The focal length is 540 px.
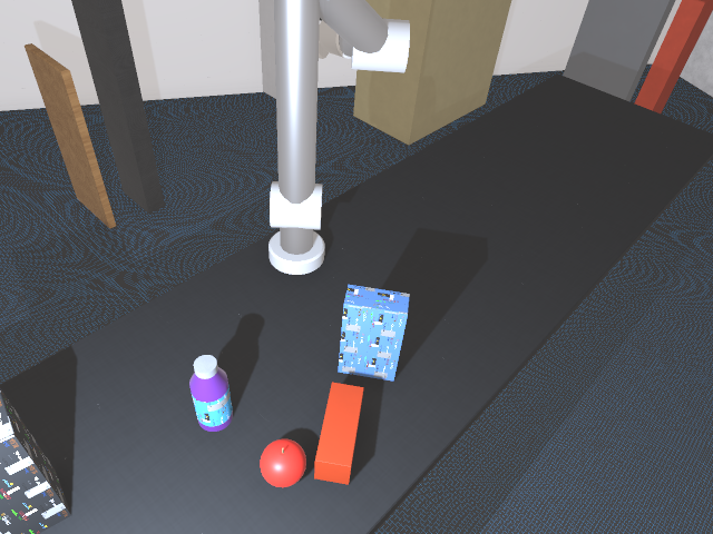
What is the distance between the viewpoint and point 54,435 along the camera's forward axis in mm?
766

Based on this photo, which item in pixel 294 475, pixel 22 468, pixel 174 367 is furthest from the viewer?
pixel 174 367

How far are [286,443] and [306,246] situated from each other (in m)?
0.40

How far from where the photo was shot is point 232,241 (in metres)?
2.35

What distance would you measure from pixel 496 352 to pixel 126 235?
74.09 inches

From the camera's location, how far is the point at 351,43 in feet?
2.79

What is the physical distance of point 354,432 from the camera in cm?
74.6

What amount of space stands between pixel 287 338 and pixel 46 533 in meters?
0.42

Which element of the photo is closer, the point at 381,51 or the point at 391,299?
the point at 391,299

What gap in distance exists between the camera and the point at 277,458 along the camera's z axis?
707mm

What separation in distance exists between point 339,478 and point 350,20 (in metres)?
0.65

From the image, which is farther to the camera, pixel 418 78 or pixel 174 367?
pixel 418 78

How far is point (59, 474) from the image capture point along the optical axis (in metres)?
0.73

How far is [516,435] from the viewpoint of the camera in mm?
1776

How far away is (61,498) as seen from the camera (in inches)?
26.46

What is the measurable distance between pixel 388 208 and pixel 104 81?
1.49 metres

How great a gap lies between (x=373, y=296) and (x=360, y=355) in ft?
0.37

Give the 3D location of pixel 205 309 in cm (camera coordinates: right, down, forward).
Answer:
(-26.5, 7.5, 95.4)

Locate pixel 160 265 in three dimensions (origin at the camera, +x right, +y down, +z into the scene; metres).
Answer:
(-0.798, -0.007, 2.217)

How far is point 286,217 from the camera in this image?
94.9cm

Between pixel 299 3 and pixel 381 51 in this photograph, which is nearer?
pixel 299 3

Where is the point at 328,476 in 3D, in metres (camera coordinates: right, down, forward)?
(-0.039, 0.285, 0.739)

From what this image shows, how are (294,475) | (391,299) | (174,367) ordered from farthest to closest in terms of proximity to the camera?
(174,367) → (391,299) → (294,475)
